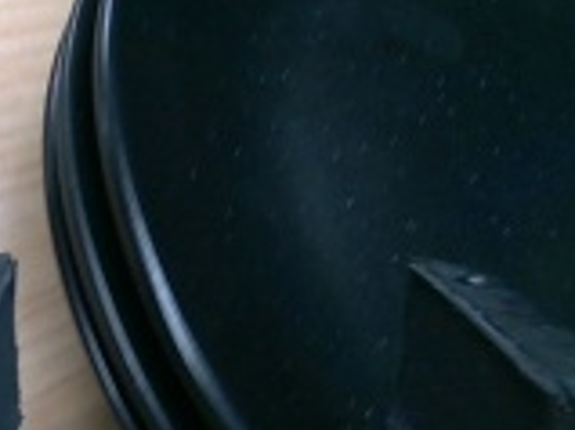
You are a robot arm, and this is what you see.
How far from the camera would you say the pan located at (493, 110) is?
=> 207mm
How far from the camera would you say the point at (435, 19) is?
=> 209mm
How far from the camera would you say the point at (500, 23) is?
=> 218mm
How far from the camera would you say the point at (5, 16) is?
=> 180mm
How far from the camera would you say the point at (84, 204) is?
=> 104mm
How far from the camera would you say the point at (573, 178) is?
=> 208mm
